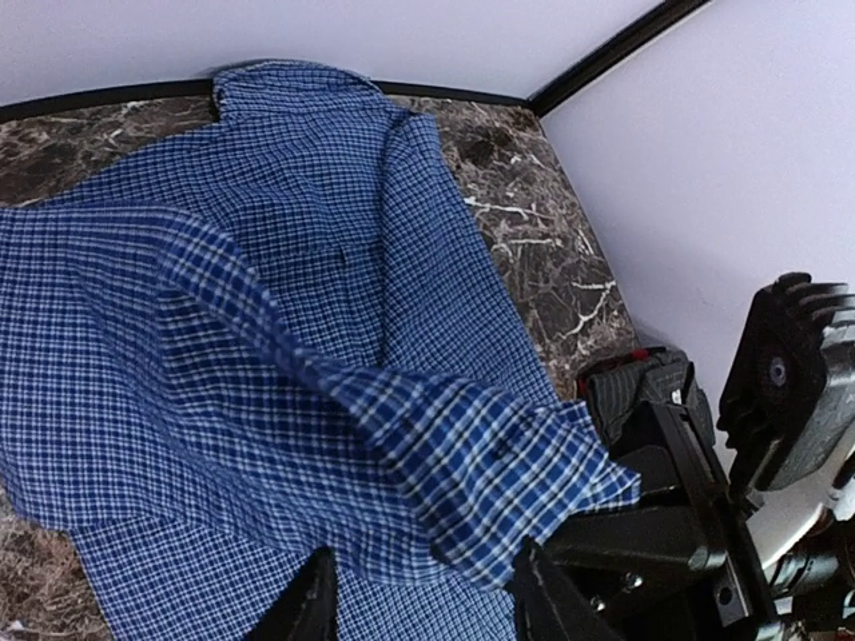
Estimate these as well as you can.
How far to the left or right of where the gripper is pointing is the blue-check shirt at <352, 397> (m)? left: 0.020
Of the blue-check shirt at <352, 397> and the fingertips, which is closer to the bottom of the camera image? the fingertips
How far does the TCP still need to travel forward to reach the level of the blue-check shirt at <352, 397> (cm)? 4.2
